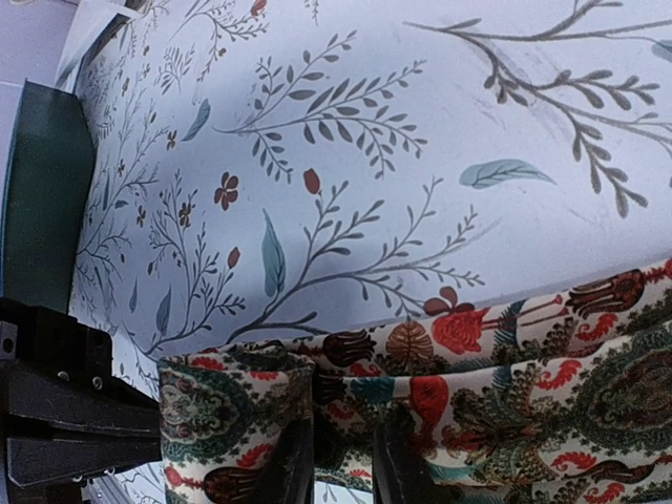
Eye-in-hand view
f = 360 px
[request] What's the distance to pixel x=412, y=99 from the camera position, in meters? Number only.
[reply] 0.099
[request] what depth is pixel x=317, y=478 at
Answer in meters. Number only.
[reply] 0.111
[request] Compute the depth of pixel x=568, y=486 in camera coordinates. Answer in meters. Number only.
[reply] 0.062
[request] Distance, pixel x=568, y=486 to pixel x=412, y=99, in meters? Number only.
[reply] 0.115
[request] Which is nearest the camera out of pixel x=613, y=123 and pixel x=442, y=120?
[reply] pixel x=613, y=123
